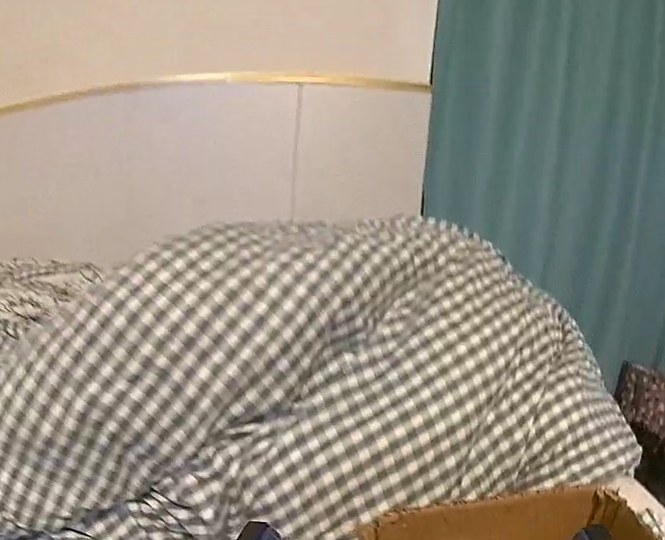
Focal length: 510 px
At what distance from the camera does the cardboard box located at column 486, row 532 appear?
1) 81 cm
2) 37 cm
Answer: 2) 37 cm
Can you tell how much farther the camera is from the surface at column 172, row 99 than from the surface at column 80, row 420?
1) 36 cm
2) 76 cm
3) 8 cm
4) 17 cm
Answer: 2) 76 cm
Distance from camera to the surface at column 248, row 19: does it exceed 60 cm?
1) No
2) Yes
Answer: 2) Yes
The surface at column 529, row 250 and the surface at column 105, row 114: which one is nearer to the camera?
1) the surface at column 529, row 250
2) the surface at column 105, row 114
Answer: 2) the surface at column 105, row 114
Please report the distance between the lens and the surface at column 506, row 182.
1) 93 cm
2) 141 cm
Answer: 2) 141 cm
How far back from the lens is the surface at column 368, row 115?
1) 246 cm
2) 33 cm
3) 65 cm
4) 126 cm
Answer: 4) 126 cm
